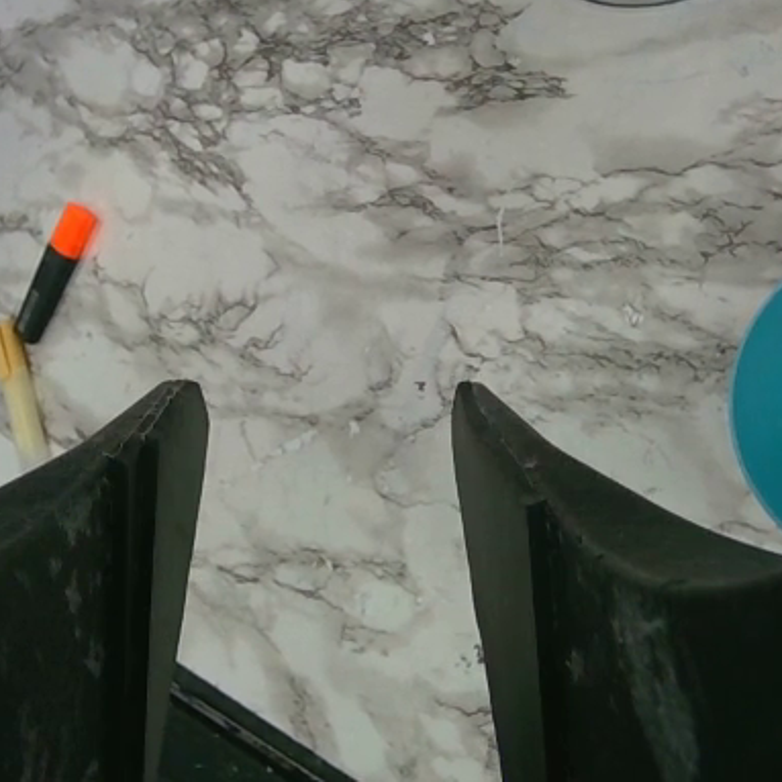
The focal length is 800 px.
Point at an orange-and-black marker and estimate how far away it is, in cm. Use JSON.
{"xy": [74, 229], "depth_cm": 55.9}
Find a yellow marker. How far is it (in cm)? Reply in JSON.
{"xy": [3, 337], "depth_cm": 58.3}
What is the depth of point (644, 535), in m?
0.08
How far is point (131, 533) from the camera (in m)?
0.10
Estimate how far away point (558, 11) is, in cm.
41.7
